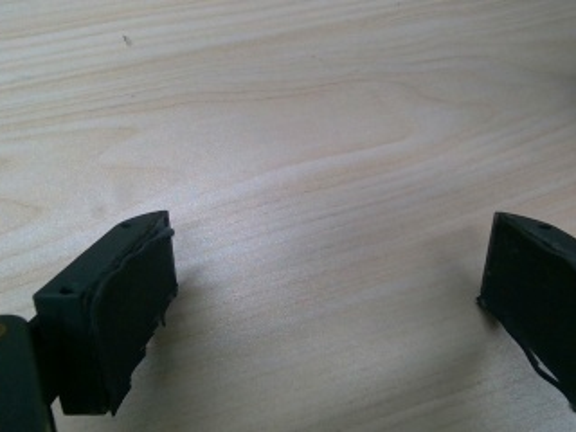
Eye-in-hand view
Nearer to camera: the spot at 220,44, or the spot at 296,213?
spot at 296,213

From where this photo was taken, how far away is the spot at 231,69? (Unit: cm) Just the number.
14.0

Checking: how far is the spot at 125,184 from my camera right now? (Unit: cm) Just the number.
11.7

Distance of the spot at 265,260 from the lens? (Unit: cm) Just the number.
10.4

Compute the depth of the spot at 440,80 in camera coordinates. (Unit: cm) Just the number.
13.6

